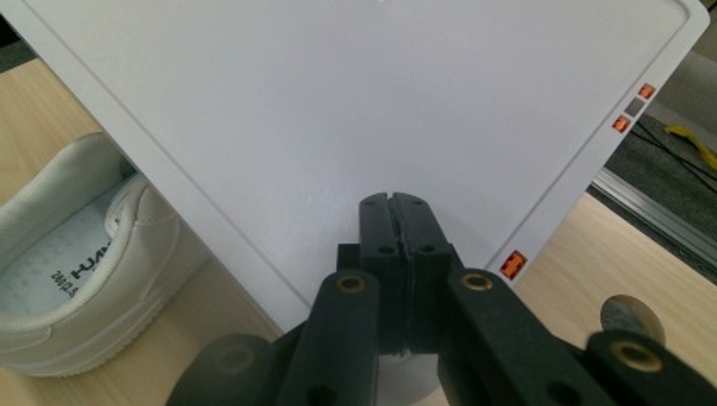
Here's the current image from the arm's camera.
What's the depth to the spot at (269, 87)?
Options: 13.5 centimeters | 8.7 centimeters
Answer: 13.5 centimeters
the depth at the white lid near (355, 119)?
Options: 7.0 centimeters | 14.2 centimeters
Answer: 14.2 centimeters
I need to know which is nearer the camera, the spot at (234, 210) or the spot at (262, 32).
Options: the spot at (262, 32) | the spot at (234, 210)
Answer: the spot at (234, 210)
